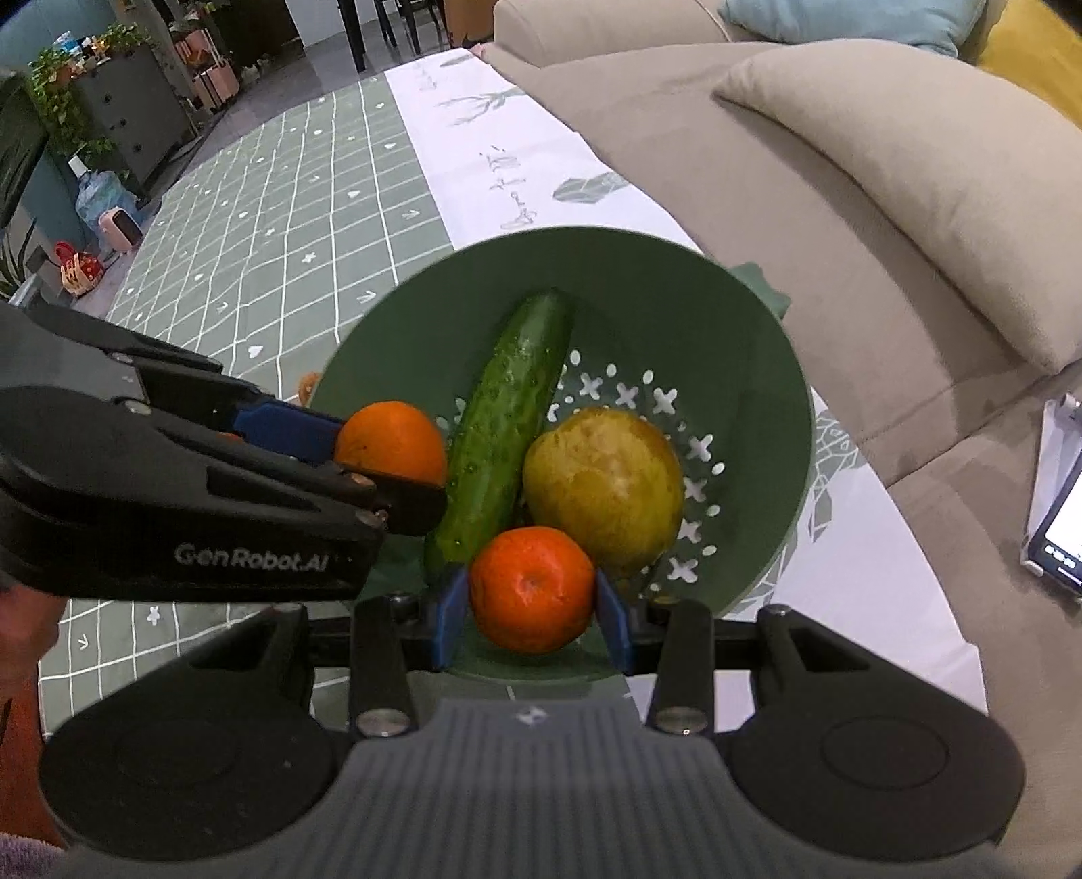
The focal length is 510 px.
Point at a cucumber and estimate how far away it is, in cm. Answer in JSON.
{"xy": [505, 413], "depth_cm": 21.3}
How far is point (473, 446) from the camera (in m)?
0.210
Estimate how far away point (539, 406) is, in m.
0.220
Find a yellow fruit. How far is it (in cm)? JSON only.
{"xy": [602, 477], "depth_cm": 18.1}
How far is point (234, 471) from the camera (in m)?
0.087
